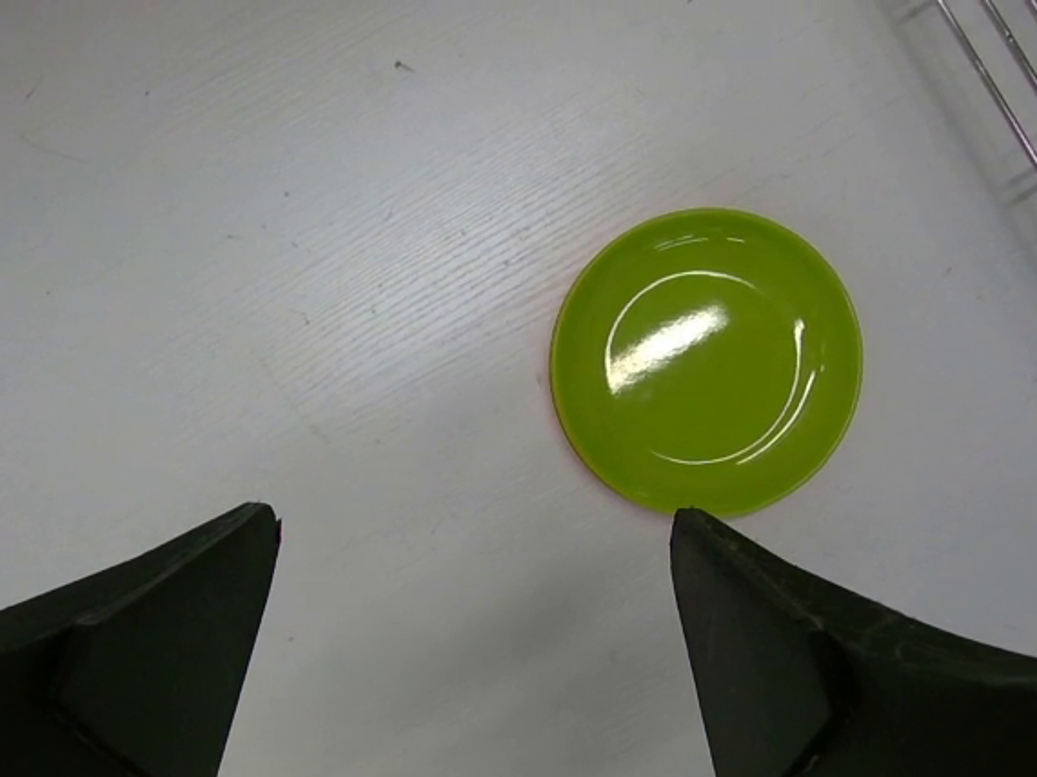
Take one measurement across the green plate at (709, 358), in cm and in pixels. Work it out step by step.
Actual size ~ 15.5 cm
Edge pixels: (551, 362), (861, 362)
Apparent size = 861 - 551 = 310 px
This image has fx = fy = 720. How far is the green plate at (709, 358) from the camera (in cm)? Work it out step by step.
Distance from the camera = focal length * actual size / apparent size = 720 * 15.5 / 310 = 36.0 cm
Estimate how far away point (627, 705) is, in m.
0.379
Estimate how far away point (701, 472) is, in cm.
36.5
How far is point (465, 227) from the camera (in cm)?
36.8
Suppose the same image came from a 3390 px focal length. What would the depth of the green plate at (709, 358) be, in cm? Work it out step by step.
Distance from the camera = focal length * actual size / apparent size = 3390 * 15.5 / 310 = 169.5 cm
